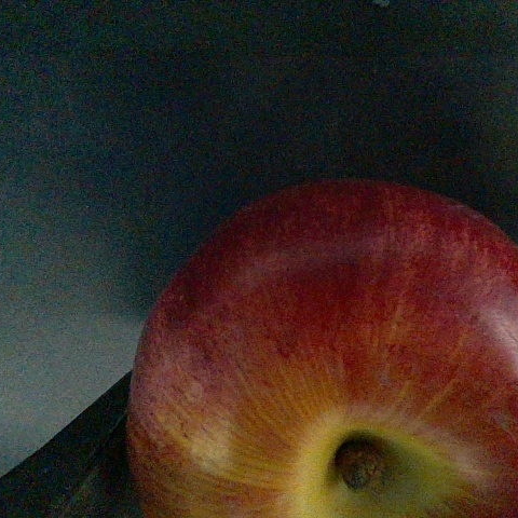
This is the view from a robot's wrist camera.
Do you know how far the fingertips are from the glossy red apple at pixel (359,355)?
46 mm
